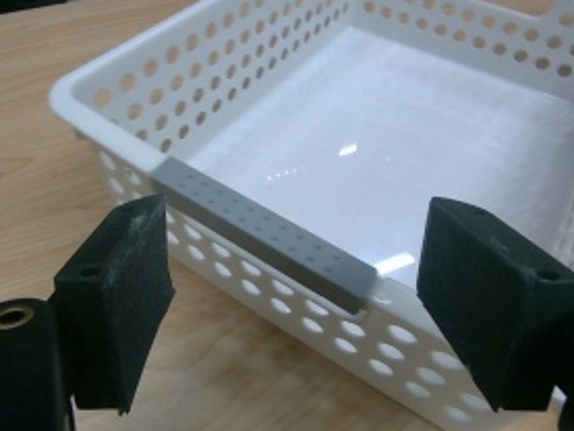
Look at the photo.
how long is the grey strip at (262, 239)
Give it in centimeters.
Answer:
about 7.8 cm
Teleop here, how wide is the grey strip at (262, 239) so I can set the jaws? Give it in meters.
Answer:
about 0.015 m
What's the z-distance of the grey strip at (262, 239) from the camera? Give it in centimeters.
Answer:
about 13.4 cm
